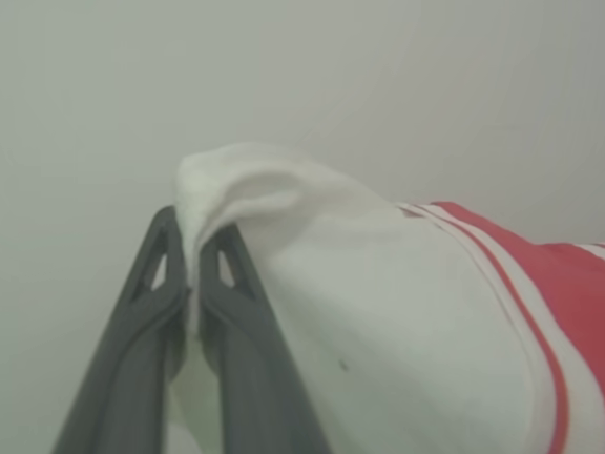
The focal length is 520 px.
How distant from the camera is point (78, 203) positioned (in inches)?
14.09

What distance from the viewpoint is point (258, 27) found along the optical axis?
36.6 centimetres

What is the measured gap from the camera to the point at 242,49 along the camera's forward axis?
1.200ft

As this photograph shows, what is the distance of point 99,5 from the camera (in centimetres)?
32.5

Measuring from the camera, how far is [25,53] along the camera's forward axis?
1.044ft
